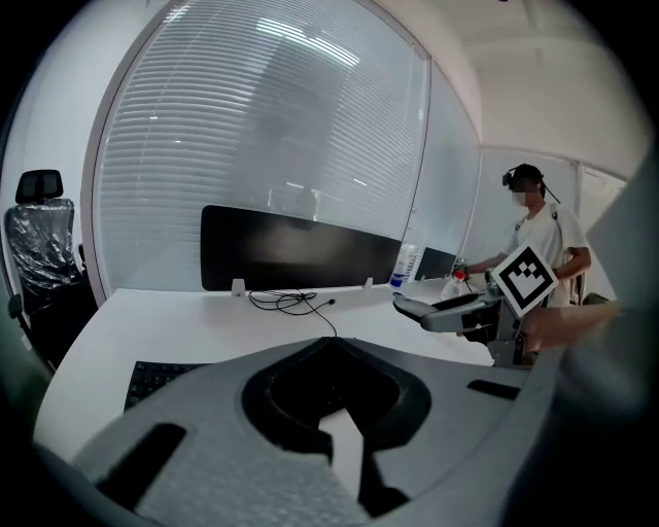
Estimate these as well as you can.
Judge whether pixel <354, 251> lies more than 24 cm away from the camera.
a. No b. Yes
b. Yes

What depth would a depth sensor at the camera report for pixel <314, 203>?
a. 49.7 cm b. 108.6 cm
a. 49.7 cm

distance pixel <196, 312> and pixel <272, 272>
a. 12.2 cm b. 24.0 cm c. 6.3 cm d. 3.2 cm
b. 24.0 cm

